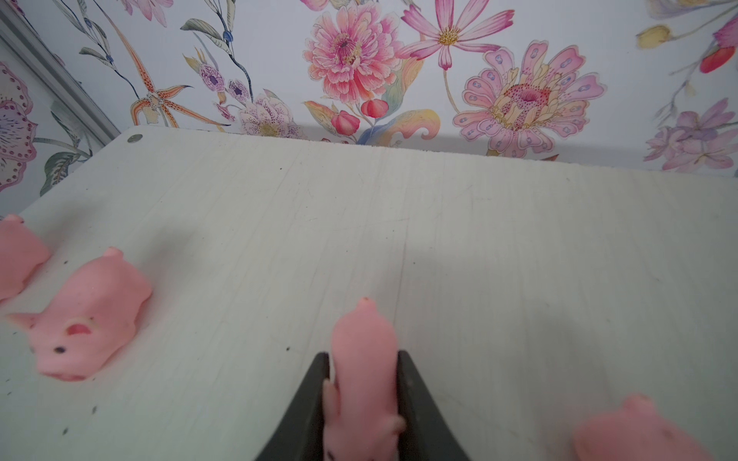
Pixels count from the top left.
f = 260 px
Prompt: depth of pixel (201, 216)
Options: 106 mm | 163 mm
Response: 163 mm

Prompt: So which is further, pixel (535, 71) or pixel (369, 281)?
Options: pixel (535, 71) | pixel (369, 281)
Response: pixel (535, 71)

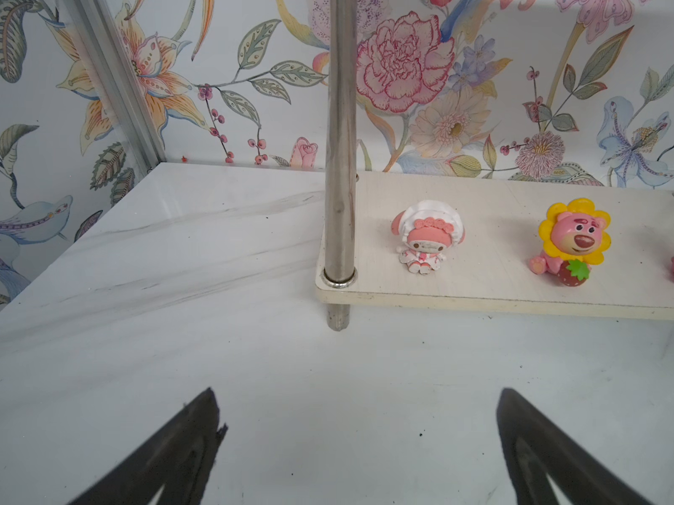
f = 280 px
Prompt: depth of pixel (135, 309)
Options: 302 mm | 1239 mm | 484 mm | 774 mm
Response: 302 mm

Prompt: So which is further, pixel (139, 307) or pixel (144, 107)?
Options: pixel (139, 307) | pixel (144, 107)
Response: pixel (144, 107)

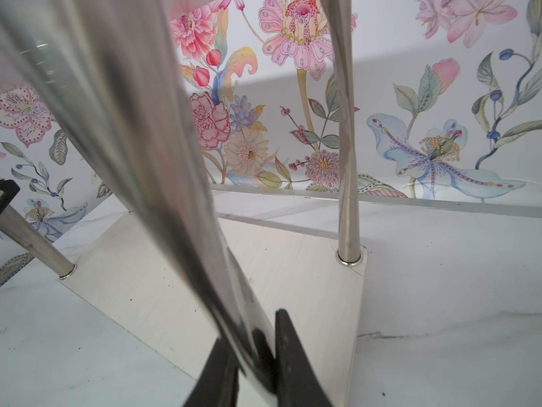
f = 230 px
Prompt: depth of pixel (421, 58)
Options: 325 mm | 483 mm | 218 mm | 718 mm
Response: 325 mm

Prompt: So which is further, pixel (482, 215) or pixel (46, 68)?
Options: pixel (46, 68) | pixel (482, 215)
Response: pixel (482, 215)

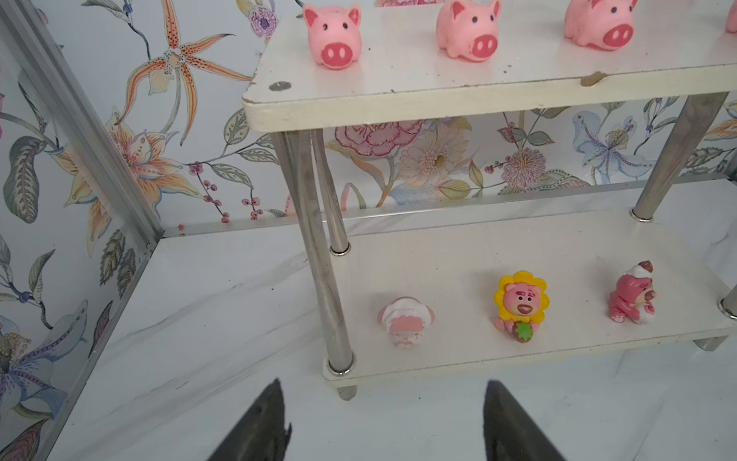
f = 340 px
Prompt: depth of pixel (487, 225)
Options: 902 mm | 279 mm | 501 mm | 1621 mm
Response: 501 mm

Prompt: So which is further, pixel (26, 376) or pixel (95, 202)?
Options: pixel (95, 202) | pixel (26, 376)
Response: pixel (95, 202)

